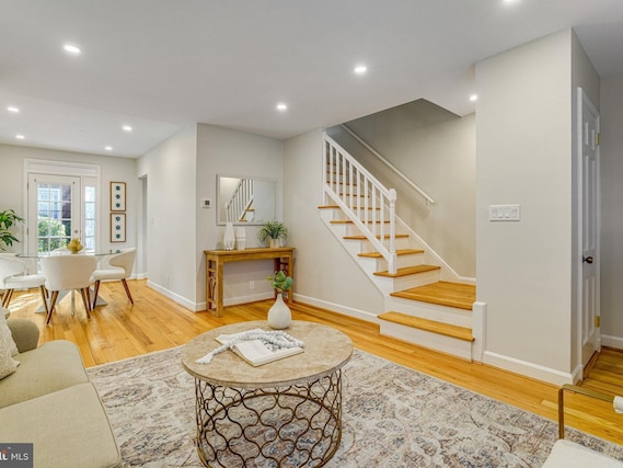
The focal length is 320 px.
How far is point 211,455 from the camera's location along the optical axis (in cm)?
157

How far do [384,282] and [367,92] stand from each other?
2.00 m

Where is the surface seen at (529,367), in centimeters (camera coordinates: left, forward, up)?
(-160, 239, -98)

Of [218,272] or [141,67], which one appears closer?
[141,67]

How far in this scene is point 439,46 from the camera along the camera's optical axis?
240 cm

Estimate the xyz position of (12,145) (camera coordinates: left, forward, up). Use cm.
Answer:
(513, 546, 152)

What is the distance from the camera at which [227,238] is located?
4.34 m

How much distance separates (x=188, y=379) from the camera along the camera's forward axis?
7.64 feet

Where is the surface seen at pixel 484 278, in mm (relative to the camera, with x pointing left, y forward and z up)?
(-1392, 2613, -361)

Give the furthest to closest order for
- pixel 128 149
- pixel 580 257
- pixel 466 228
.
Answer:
pixel 128 149 > pixel 466 228 > pixel 580 257

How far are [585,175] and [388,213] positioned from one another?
2512 mm

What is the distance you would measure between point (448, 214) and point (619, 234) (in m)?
1.61

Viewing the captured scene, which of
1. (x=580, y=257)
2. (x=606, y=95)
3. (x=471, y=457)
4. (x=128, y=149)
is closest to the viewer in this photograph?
(x=471, y=457)

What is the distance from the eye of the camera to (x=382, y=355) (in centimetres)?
280

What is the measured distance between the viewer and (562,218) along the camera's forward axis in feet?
7.34

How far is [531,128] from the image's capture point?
2372 mm

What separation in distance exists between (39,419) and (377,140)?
480cm

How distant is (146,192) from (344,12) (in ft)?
19.5

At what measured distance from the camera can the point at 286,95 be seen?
10.9 ft

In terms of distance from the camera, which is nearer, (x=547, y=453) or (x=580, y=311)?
(x=547, y=453)

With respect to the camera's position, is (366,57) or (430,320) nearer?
(366,57)

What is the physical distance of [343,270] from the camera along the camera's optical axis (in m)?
4.13

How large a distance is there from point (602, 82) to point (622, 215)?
1.21m
